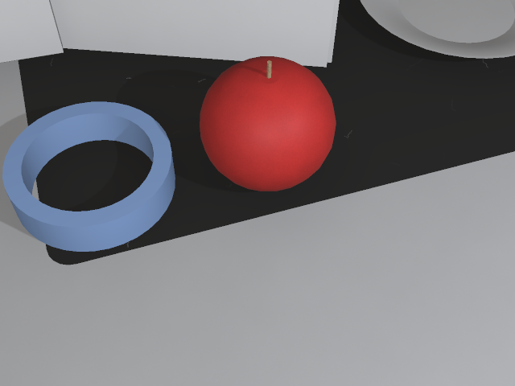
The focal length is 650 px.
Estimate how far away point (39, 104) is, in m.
0.444
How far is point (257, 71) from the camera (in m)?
0.358
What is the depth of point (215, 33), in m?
0.456
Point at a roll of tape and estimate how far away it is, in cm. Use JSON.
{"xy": [78, 131], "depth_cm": 41.3}
